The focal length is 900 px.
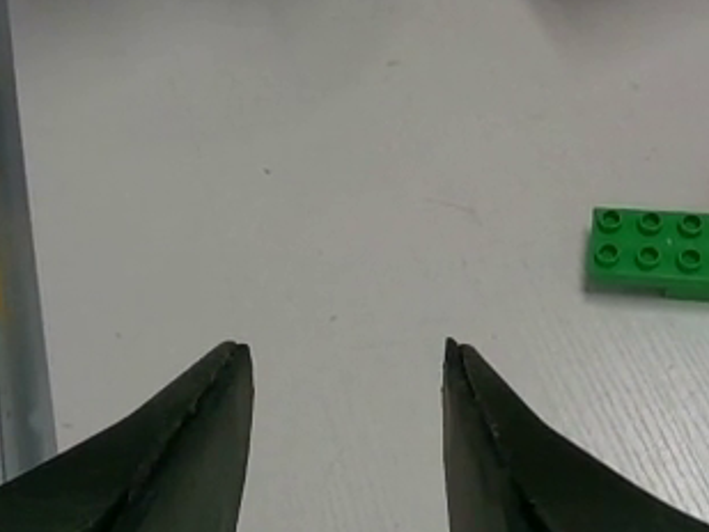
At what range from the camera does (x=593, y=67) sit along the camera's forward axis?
43.6 cm

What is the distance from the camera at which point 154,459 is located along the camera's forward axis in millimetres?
95

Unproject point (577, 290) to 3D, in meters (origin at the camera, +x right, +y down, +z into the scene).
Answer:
(0.095, 0.010, 0.382)

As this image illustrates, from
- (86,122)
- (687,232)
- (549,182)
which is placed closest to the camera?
(687,232)

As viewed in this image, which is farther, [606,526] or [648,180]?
[648,180]

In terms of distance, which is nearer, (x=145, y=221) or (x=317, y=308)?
(x=317, y=308)

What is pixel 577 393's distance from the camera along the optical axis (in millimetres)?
360

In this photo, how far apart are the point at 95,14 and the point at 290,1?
122 mm

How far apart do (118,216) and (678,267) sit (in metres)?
0.270

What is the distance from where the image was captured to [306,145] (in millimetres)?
452

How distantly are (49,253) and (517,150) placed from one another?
23.8cm

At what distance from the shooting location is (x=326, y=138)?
0.451 meters

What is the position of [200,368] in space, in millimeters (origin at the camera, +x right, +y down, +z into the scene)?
(-22, 15, 133)

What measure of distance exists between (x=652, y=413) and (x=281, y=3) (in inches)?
11.91

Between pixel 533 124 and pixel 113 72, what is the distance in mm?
239

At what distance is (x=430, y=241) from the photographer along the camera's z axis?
0.410 meters

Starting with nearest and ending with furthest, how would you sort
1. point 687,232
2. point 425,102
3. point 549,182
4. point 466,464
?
point 466,464 < point 687,232 < point 549,182 < point 425,102

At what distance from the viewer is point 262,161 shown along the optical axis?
45.4 cm

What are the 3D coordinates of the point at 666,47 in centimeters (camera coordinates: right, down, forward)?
(15.2, -10.7, 43.2)

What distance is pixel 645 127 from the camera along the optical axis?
41.3 centimetres

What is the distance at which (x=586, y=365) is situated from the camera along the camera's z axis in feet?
1.196

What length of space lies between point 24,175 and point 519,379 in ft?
0.946

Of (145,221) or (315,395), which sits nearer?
(315,395)
